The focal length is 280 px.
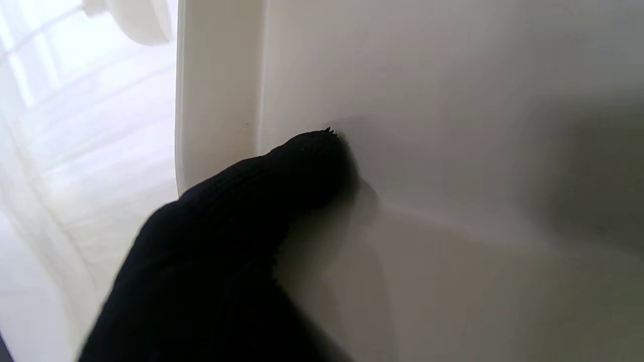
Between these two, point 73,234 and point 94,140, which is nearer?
point 94,140

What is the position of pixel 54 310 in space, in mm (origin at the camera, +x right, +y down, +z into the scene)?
(-425, 205, 440)

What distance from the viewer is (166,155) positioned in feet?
0.965

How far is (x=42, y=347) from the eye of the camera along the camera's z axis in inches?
18.66

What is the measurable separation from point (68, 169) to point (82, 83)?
4.45 inches

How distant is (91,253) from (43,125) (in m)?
0.177

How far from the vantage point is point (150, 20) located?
287 mm

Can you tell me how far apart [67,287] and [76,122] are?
0.879 feet

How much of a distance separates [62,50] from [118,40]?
3.34 inches

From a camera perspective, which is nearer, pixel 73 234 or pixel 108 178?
pixel 108 178

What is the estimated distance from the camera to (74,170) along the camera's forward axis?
1.118 ft

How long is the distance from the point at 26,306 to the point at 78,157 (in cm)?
34.4

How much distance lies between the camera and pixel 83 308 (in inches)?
16.39

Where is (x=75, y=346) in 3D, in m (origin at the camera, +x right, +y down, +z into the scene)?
(-0.393, 0.265, 0.443)

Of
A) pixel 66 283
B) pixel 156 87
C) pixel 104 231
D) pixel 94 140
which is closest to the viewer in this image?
pixel 156 87

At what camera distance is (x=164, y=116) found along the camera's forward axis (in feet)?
0.949

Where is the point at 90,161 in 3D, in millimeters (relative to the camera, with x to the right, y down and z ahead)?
(-270, -28, 328)

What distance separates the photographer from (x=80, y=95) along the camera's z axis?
1.029 feet

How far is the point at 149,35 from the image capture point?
0.941ft

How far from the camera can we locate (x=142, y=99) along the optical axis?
0.293 m

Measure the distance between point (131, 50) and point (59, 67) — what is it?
4.29 inches

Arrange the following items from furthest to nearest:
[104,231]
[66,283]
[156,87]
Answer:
1. [66,283]
2. [104,231]
3. [156,87]

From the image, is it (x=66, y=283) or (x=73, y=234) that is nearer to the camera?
(x=73, y=234)
